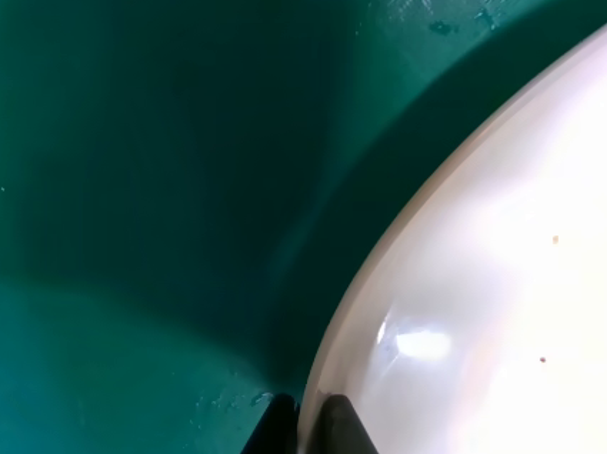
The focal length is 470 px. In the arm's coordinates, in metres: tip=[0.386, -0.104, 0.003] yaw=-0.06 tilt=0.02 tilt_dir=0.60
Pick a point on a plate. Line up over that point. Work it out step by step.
Plate: at (564, 281)
Where the gripper would land: (304, 389)
Error right in the image ≈ 0.054 m
Error up in the image ≈ 0.026 m
Image right, in the arm's axes = (cos(yaw), sin(yaw)) = (cos(-0.06), sin(-0.06)) = (0.998, -0.060)
Image up, in the arm's axes = (-sin(yaw), cos(yaw)) = (0.060, 0.998)
Move = error right × image right + error up × image up = 0.054 × (0.998, -0.060) + 0.026 × (0.060, 0.998) = (0.055, 0.023) m
Target = tip + move = (0.386, -0.104) + (0.055, 0.023) = (0.441, -0.081) m
Distance to move = √(0.055² + 0.023²) = 0.060 m
Already lined up (within 0.02 m)? 0.060 ≥ 0.02, so no
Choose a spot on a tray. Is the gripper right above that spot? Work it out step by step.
Tray: at (493, 310)
Where the gripper would land: (304, 389)
Error right in the image ≈ 0.039 m
Error up in the image ≈ 0.020 m
Image right, in the arm's axes = (cos(yaw), sin(yaw)) = (cos(-0.06), sin(-0.06)) = (0.998, -0.060)
Image up, in the arm's axes = (-sin(yaw), cos(yaw)) = (0.060, 0.998)
Move = error right × image right + error up × image up = 0.039 × (0.998, -0.060) + 0.020 × (0.060, 0.998) = (0.040, 0.018) m
Target = tip + move = (0.386, -0.104) + (0.040, 0.018) = (0.426, -0.086) m
Distance to move = √(0.040² + 0.018²) = 0.044 m
Lined up (within 0.02 m)? 0.044 ≥ 0.02, so no
